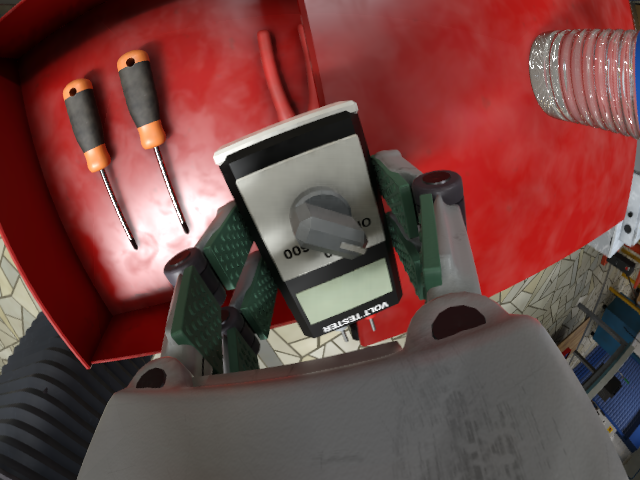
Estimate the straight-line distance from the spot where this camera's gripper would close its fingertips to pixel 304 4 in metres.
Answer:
0.14

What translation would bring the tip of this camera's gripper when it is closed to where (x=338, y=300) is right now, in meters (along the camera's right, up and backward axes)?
(0.009, -0.031, -0.012)

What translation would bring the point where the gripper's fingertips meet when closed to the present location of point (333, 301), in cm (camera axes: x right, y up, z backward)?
(0.6, -3.2, -1.2)

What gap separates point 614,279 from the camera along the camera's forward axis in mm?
2513

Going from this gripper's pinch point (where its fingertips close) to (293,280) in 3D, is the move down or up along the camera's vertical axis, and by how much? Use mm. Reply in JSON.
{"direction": "down", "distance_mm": 20}

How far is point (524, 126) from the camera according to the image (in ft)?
0.65

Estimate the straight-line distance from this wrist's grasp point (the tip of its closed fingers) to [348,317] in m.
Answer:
0.05

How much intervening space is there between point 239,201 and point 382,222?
0.06 meters

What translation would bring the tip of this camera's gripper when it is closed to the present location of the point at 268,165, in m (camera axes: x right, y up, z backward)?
(-0.020, 0.027, 0.023)

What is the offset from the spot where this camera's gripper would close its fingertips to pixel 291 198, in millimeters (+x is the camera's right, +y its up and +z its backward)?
(-12, 15, 17)

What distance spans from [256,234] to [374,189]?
54 mm

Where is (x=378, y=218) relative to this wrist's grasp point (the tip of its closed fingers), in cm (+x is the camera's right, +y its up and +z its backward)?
(2.5, 0.8, 0.5)

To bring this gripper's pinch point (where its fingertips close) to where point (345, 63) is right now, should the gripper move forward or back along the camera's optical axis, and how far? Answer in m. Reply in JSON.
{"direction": "forward", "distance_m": 0.025}

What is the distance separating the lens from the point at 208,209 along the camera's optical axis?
0.30 metres

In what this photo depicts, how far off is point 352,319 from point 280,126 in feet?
0.34

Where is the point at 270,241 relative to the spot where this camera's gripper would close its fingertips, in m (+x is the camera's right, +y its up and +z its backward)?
(-0.021, -0.002, 0.011)

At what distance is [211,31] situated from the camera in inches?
8.59

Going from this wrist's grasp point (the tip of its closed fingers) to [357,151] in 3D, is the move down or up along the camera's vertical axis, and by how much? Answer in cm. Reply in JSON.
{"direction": "up", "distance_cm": 3.3}

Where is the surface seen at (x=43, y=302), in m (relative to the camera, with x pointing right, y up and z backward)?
(-0.290, -0.066, -0.199)

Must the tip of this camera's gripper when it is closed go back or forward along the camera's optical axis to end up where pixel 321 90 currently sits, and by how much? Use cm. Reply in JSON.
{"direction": "forward", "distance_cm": 3.1}
